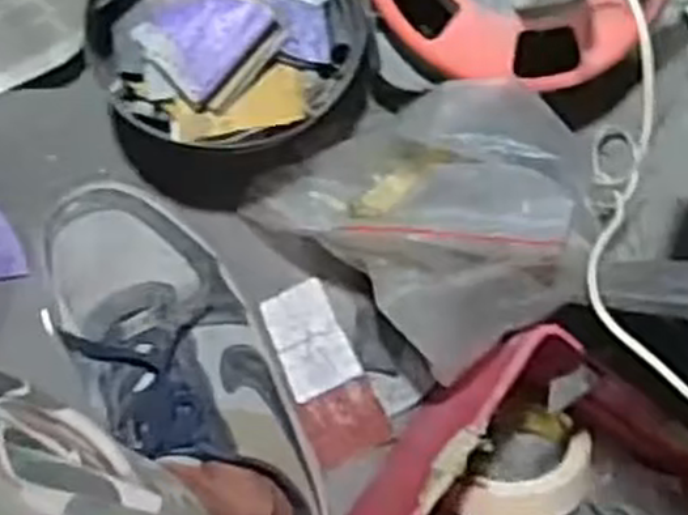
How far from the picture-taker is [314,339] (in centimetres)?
69.5

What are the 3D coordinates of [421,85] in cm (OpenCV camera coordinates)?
(4.8, -10.7, 63.5)

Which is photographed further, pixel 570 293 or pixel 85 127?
pixel 85 127

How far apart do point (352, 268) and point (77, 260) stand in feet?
0.558

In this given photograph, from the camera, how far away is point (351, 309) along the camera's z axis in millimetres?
695

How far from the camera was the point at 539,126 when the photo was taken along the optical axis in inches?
23.92

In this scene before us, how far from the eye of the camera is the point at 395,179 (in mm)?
633

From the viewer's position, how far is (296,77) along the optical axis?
644mm

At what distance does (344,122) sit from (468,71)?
116 mm

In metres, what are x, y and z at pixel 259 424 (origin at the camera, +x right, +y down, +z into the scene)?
(-0.049, 0.096, 0.625)

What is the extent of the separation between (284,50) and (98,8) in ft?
0.372

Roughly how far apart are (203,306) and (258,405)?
2.69 inches

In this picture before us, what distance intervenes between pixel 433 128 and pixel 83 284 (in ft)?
0.748

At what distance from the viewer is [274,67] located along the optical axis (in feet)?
2.104

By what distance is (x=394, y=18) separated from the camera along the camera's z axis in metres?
0.620

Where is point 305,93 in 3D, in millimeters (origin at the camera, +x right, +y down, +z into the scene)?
(-24, -104, 646)

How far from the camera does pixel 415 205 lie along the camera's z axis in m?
0.624

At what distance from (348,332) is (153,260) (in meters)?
0.142

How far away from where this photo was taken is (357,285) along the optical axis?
683 mm
